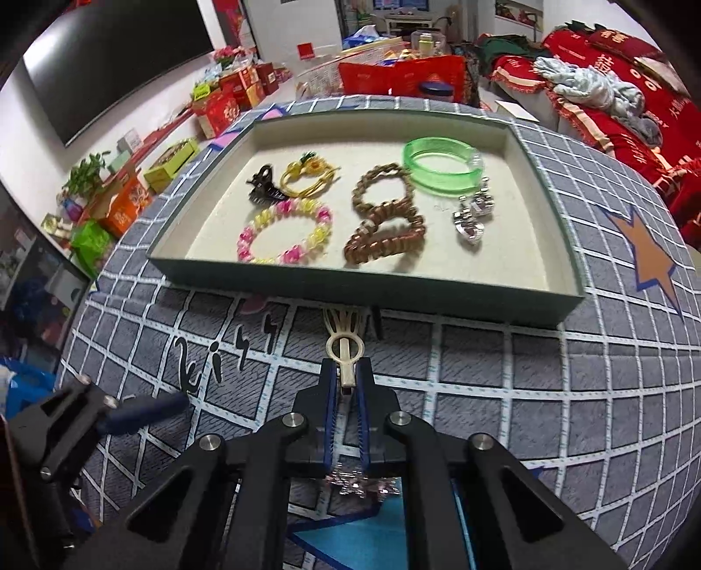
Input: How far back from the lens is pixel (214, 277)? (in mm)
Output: around 162 mm
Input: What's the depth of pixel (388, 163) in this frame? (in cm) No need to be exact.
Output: around 22 cm
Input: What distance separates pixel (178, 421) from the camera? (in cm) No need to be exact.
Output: around 13 cm
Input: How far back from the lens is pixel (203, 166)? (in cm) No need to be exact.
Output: around 29 cm
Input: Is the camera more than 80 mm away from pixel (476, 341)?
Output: yes
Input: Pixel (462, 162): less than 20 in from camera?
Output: yes
